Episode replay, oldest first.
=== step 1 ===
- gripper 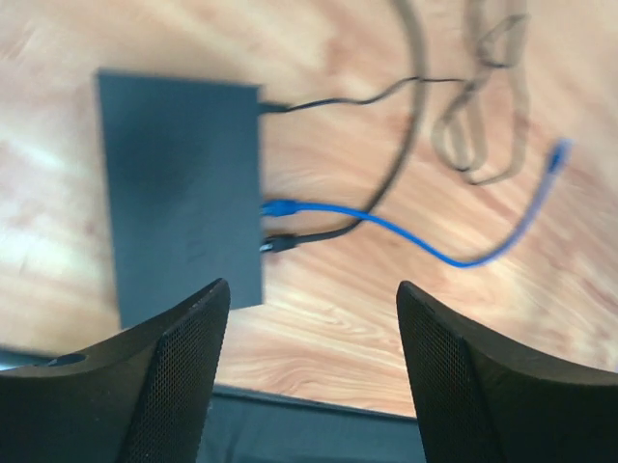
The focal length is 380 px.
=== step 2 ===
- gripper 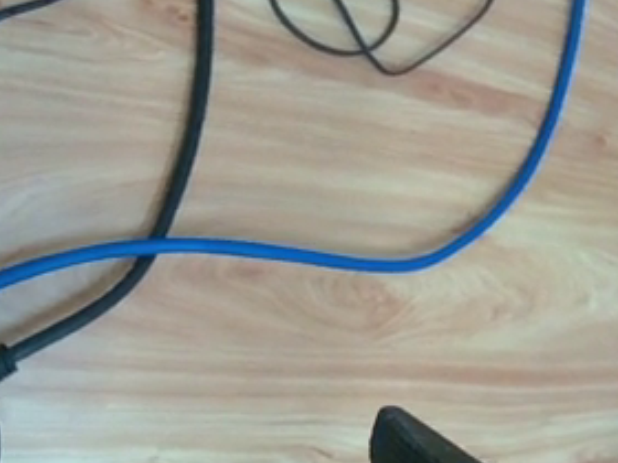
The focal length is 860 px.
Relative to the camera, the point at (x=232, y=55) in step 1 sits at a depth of 10.3in.
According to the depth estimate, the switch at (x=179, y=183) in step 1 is 9.4in from the camera.
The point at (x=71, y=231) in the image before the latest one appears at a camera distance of 9.4in.
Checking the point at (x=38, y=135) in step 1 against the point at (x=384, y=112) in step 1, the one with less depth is the point at (x=38, y=135) in step 1.
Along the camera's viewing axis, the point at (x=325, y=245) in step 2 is 15.5in out.
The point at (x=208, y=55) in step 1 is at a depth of 10.0in.
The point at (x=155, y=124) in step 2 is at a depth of 13.1in.
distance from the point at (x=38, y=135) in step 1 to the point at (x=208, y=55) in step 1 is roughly 4.6in
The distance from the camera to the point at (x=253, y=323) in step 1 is 12.4in.
